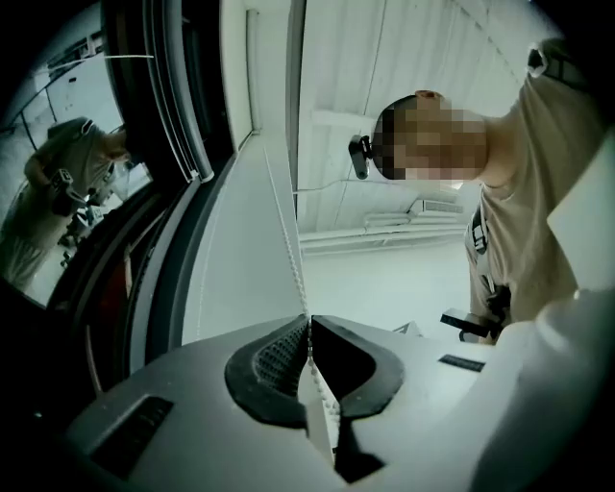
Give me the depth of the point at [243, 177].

0.5m

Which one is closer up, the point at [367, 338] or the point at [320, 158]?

The point at [367, 338]

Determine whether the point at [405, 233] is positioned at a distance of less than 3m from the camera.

Yes

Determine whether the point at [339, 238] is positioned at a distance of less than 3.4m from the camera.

Yes

